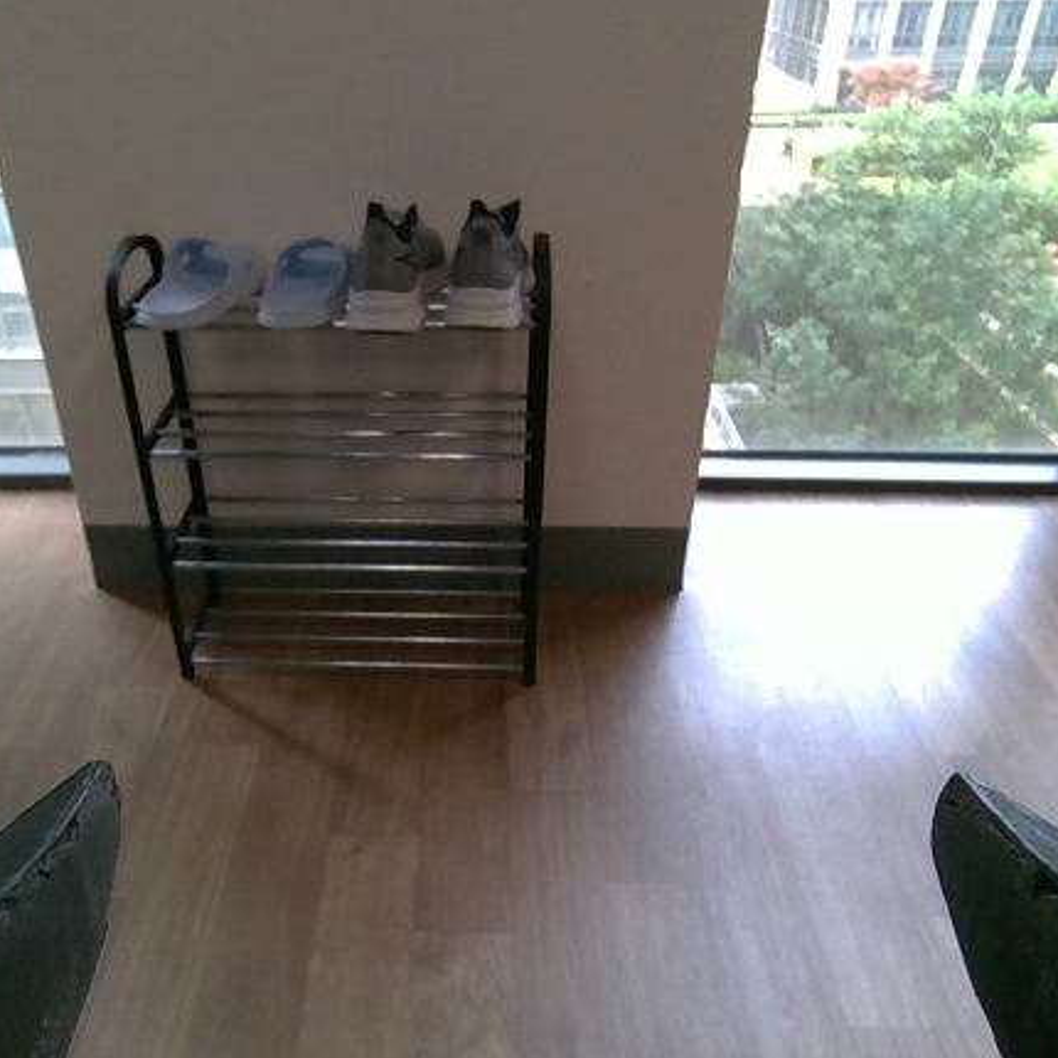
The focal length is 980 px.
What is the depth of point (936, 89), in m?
1.49
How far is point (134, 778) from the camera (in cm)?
116.3
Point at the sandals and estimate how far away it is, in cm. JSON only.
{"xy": [252, 281], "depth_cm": 122.8}
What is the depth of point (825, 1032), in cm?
91.6
